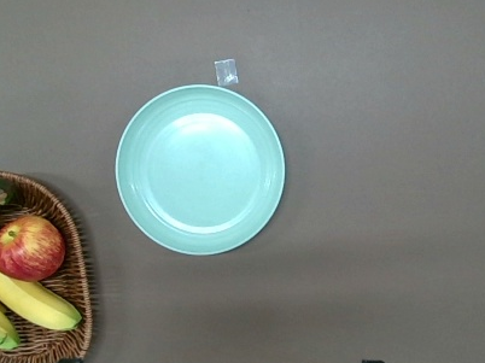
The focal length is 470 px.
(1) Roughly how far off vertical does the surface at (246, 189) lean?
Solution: 87 deg
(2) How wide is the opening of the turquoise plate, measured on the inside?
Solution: 0.185 m
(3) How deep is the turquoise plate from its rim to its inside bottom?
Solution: 0.015 m
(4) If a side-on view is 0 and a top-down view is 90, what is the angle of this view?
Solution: 84 deg
